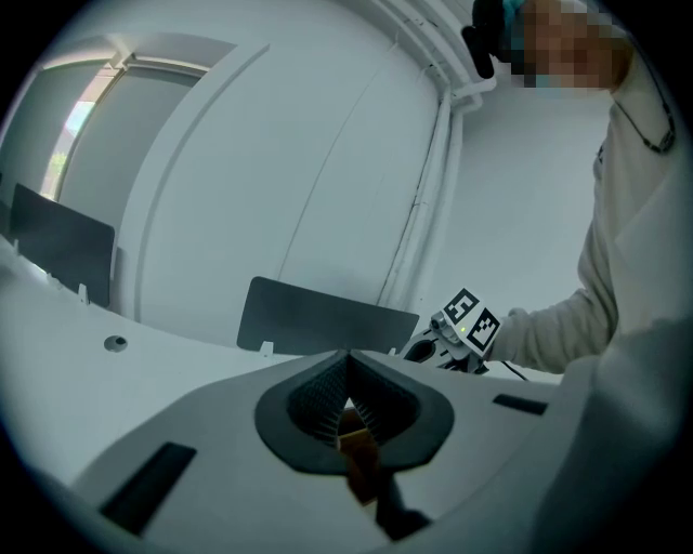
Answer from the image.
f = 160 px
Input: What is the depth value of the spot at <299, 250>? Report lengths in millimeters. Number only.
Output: 578
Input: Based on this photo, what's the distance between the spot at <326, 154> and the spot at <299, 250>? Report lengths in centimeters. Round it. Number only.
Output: 39
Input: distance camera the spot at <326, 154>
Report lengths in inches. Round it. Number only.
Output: 21
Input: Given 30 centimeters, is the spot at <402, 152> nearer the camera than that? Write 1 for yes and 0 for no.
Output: 0
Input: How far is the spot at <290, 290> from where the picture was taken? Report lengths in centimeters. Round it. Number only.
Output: 47
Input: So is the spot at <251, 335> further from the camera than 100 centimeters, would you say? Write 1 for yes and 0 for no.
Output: 0
